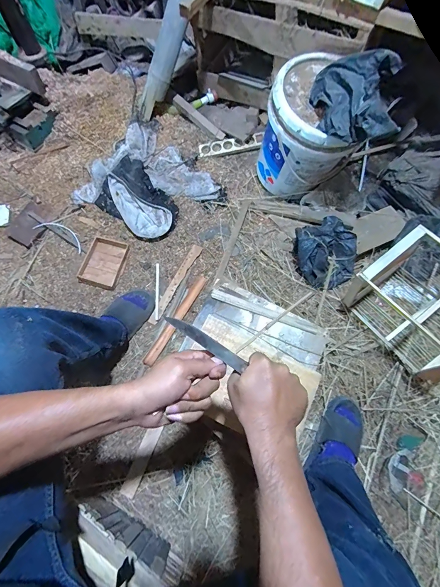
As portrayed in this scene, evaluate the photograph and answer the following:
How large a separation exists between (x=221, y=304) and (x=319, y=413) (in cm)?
43.6

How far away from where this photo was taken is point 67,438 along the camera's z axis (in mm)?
338

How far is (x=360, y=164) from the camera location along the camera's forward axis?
1251 millimetres

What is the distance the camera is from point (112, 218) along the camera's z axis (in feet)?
3.397

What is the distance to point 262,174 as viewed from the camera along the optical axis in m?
1.108

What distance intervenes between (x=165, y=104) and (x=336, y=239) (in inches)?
34.29

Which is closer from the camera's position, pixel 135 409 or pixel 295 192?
pixel 135 409

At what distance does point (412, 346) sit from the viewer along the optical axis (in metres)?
0.896

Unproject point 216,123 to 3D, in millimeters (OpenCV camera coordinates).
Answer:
(-16, -702, 1230)

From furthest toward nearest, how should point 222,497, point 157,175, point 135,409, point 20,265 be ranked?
point 157,175 > point 20,265 > point 222,497 > point 135,409

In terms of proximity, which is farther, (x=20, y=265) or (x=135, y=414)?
(x=20, y=265)

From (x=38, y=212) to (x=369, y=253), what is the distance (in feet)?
3.776

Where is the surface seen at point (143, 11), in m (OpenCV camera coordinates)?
(-0.368, -1.365, 1.439)

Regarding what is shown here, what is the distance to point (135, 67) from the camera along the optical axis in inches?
51.81

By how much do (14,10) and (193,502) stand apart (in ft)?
4.937

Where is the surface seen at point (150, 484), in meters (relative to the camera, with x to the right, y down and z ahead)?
(-0.170, 0.471, 0.733)

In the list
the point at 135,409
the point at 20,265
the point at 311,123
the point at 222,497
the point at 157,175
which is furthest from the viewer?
the point at 157,175

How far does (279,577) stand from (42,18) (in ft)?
5.915

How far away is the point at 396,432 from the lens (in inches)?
33.56

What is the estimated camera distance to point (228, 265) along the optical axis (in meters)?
0.978

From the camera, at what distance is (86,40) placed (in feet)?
4.151

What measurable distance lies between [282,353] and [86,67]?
4.800 feet

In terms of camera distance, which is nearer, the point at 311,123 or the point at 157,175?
the point at 311,123
